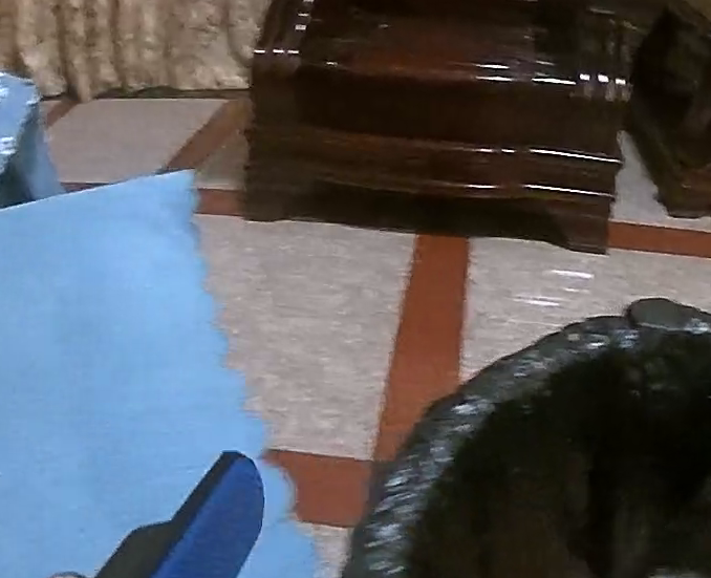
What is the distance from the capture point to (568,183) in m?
1.243

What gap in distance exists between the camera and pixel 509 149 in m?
1.244

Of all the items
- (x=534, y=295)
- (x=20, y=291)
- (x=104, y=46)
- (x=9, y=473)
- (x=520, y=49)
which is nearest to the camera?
(x=9, y=473)

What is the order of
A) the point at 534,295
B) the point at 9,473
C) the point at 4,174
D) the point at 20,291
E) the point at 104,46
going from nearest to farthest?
the point at 9,473 < the point at 20,291 < the point at 4,174 < the point at 534,295 < the point at 104,46

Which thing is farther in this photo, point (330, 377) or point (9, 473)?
point (330, 377)

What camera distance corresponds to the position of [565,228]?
1296mm

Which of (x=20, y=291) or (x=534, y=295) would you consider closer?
(x=20, y=291)

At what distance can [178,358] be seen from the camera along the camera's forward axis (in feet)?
1.172

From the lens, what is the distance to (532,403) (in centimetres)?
28.9

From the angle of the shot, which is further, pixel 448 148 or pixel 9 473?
pixel 448 148

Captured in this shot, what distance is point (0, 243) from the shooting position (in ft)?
1.446

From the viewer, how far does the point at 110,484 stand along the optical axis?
28.6cm

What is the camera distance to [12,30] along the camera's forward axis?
2.135 meters

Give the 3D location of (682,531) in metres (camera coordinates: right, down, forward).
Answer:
(0.202, 0.159, 0.355)

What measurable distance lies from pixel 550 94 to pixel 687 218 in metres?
0.550

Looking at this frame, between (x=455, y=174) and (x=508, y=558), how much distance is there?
1.049m

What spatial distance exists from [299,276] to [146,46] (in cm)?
136.5

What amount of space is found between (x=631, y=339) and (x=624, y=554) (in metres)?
0.173

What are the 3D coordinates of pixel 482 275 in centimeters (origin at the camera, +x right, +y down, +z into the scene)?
(25.0, -2.7, 125.5)

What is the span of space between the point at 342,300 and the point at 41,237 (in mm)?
798

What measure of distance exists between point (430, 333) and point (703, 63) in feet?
2.938

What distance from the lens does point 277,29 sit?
1.272 meters

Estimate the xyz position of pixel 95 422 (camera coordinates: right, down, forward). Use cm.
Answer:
(-14.0, 6.8, 31.8)
